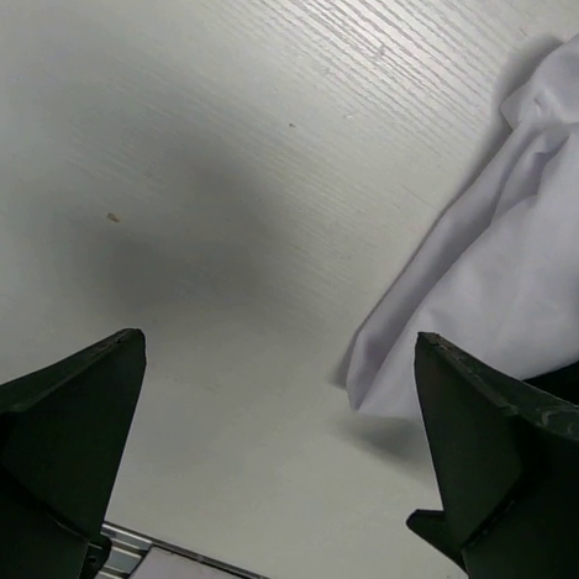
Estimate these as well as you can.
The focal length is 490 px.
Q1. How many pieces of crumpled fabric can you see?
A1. Just one.

Q2. How far would the fingers have to move in a straight line to touch the spot at pixel column 562, row 235 in cm?
A2. 20.0 centimeters

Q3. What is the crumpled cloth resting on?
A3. The cloth is lying on a pale, wood-grained surface.

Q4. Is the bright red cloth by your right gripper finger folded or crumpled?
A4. The cloth by my right finger isn't bright red; it's a pale whitish-lilac, and it's crumpled.

